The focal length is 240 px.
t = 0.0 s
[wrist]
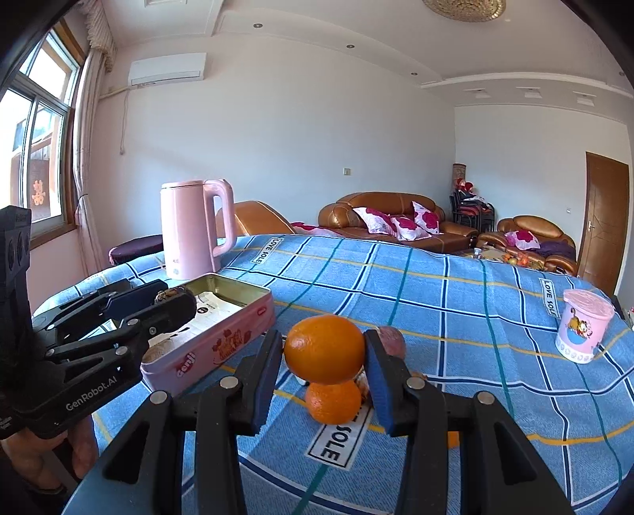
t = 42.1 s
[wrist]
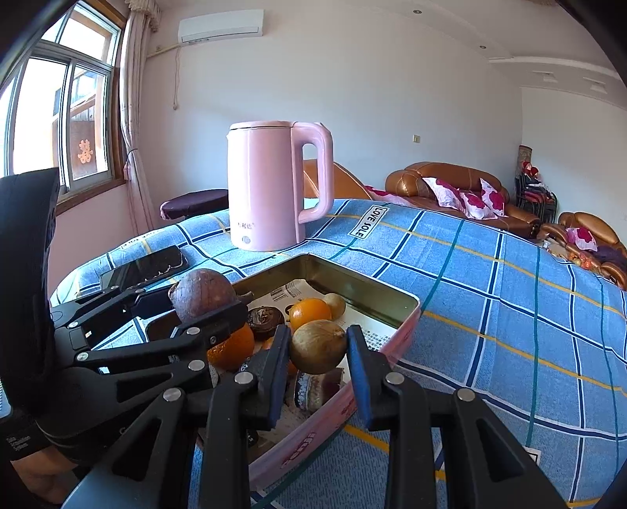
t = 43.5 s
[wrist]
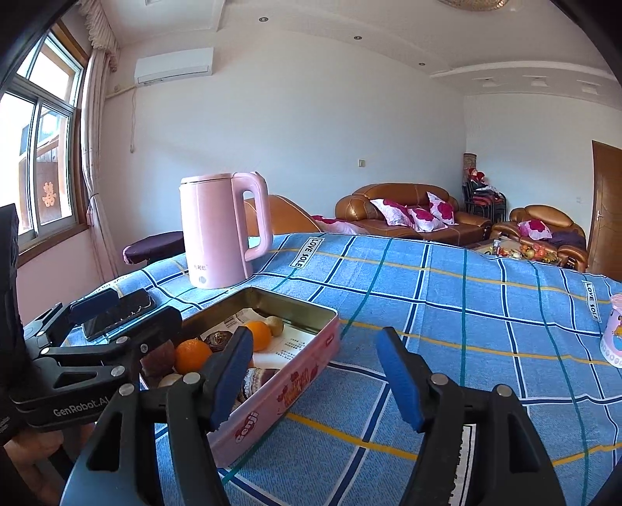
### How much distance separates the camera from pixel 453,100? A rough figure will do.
297 cm.

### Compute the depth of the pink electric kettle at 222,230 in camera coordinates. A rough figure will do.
41 cm.

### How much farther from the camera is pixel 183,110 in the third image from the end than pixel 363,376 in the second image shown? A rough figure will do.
162 cm.

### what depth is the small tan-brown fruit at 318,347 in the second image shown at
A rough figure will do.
10 cm.

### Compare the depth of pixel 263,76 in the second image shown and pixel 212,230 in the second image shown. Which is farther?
Pixel 263,76 in the second image shown.

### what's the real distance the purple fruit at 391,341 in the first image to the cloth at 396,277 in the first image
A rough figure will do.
22 cm.

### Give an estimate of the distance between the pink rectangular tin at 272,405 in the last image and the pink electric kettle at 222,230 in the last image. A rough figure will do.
33 cm.

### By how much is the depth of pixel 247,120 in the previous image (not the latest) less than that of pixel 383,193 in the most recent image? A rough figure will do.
76 cm.

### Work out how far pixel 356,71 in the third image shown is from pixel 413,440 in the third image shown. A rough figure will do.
337 cm.

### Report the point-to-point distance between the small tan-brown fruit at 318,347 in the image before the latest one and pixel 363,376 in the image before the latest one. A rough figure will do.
3 cm.

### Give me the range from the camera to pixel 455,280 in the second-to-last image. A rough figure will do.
29 cm.

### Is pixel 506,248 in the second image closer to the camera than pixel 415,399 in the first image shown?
No.

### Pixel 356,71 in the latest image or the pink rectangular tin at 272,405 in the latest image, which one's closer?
The pink rectangular tin at 272,405 in the latest image.

